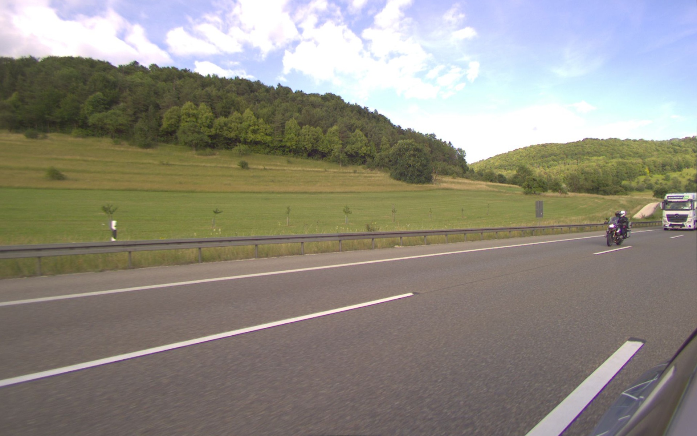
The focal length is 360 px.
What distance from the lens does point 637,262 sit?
37.1 feet

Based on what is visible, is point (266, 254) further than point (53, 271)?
Yes

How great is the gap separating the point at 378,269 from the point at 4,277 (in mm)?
9021

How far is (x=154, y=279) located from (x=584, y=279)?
997 cm

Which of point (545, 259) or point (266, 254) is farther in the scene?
point (266, 254)

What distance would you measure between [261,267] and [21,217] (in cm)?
4140

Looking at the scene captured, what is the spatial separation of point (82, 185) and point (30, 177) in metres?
15.0

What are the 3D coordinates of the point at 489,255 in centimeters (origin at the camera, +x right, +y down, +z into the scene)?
(534, 145, 1319)

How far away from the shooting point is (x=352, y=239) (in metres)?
18.0

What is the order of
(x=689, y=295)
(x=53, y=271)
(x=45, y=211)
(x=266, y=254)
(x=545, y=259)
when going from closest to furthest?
(x=689, y=295), (x=53, y=271), (x=545, y=259), (x=266, y=254), (x=45, y=211)

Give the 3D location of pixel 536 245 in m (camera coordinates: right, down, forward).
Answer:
(9.43, 1.48, 17.62)

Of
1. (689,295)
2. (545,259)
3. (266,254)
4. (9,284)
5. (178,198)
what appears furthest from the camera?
(178,198)

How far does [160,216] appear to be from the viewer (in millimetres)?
45424

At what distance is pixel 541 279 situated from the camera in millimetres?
8244

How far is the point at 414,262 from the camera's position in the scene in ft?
36.7

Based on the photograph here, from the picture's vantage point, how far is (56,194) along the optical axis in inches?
2238

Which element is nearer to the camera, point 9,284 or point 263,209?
point 9,284

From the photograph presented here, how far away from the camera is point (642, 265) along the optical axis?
10.5 meters

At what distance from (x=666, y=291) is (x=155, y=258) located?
13.5 metres

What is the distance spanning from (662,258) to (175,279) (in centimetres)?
1532

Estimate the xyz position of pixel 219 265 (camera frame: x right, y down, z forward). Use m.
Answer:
(-3.60, 1.43, 10.42)

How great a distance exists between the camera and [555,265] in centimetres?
1056

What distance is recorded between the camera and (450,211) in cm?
7957
